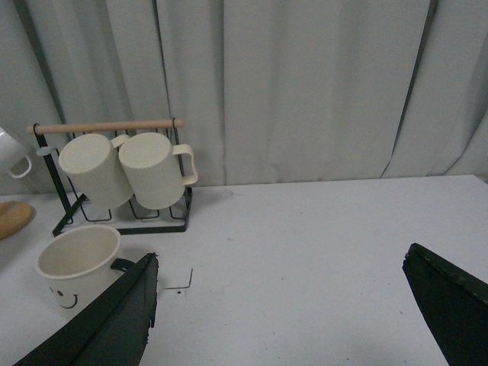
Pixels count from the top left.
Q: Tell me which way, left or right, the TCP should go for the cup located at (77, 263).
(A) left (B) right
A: (A)
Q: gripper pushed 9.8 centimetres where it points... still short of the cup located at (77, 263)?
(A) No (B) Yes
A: (B)
